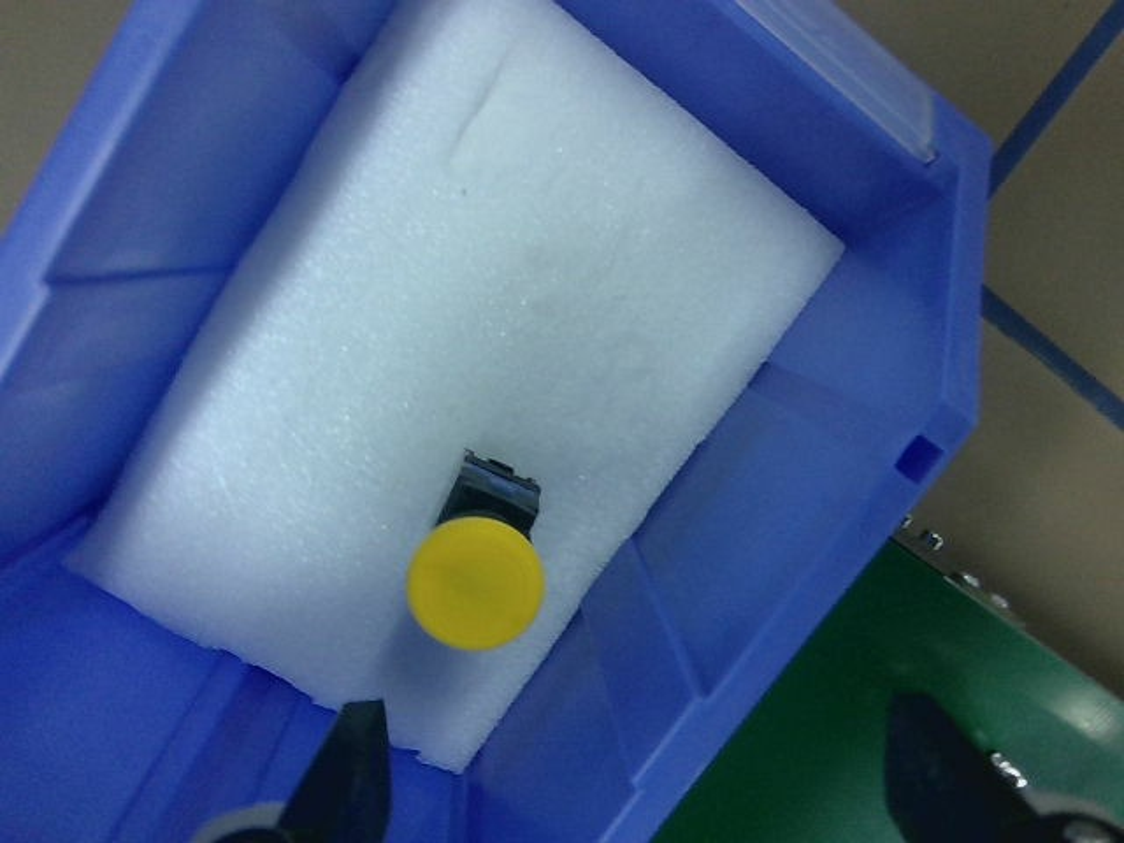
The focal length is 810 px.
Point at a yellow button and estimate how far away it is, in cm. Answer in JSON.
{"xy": [475, 583], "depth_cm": 22.2}
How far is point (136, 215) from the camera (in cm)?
19.5
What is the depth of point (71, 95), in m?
0.287
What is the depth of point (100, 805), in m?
0.225
